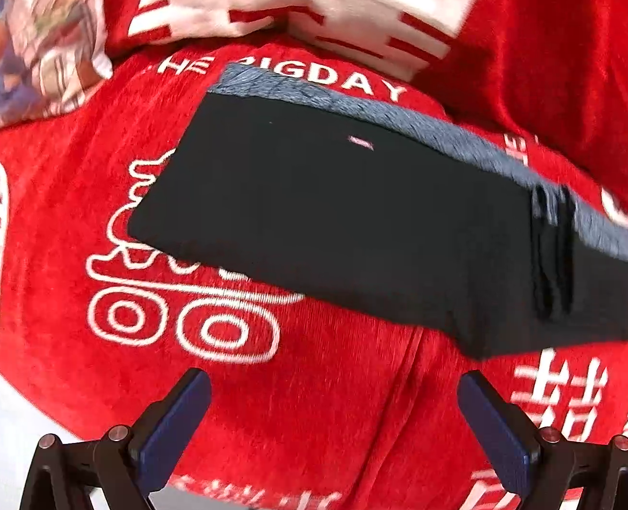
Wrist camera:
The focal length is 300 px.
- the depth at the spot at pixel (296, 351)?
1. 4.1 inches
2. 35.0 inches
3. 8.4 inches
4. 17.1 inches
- 3. 8.4 inches
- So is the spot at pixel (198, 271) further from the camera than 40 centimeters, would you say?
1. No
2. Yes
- 1. No
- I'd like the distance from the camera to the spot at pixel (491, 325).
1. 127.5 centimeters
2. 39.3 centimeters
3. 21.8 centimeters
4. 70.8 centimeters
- 3. 21.8 centimeters
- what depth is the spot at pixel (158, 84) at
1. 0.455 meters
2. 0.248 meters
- 2. 0.248 meters
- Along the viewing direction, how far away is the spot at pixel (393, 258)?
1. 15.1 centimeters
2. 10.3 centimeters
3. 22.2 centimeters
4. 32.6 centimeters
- 3. 22.2 centimeters
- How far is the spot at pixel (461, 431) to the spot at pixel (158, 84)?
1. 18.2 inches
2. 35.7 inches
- 1. 18.2 inches
